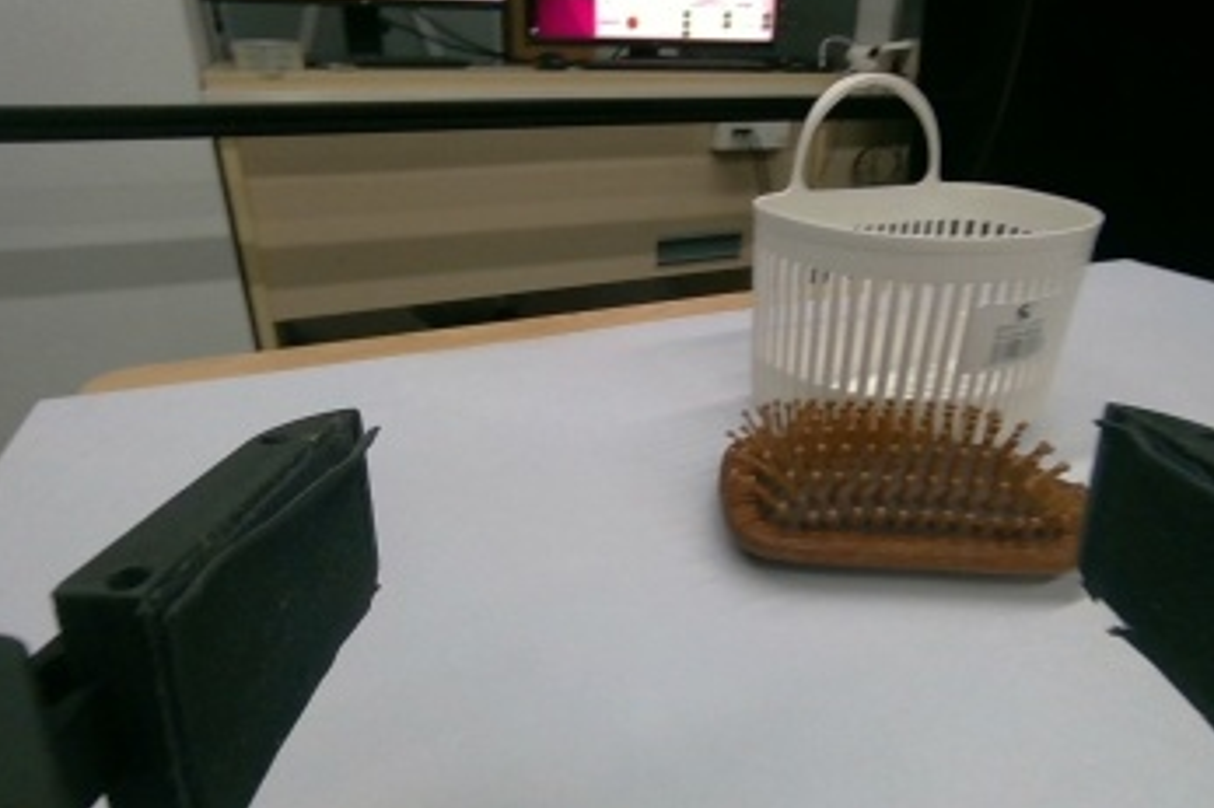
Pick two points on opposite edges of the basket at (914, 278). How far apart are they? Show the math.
Physical size ≈ 13.7 cm
Edge pixels: (758, 232), (1086, 259)
Size in pixels = √((1086 − 758)² + (259 − 232)²) = 329 px
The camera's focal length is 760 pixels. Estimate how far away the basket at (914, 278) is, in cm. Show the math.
Distance = focal length × physical size / size in pixels = 760 × 13.7 / 329 = 31.6 cm
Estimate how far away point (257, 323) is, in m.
1.370
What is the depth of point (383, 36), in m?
1.723
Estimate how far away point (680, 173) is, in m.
1.579
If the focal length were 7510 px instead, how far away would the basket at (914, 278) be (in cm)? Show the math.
Distance = focal length × physical size / size in pixels = 7510 × 13.7 / 329 = 312.7 cm
